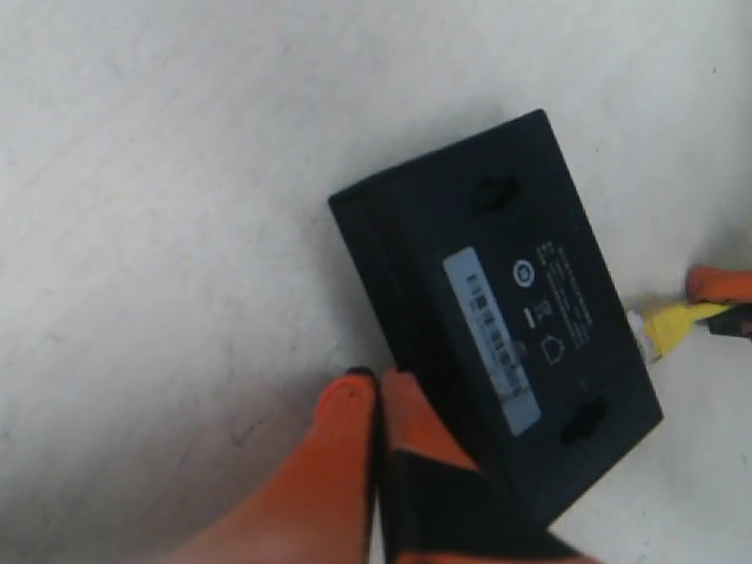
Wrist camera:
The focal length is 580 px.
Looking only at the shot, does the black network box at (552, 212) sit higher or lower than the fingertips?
higher
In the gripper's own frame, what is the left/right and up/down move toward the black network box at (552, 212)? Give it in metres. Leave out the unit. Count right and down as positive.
(+0.037, -0.037)
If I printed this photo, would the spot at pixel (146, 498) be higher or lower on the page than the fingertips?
lower
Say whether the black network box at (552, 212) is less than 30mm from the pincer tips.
no
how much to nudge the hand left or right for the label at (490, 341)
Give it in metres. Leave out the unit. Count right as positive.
+0.021
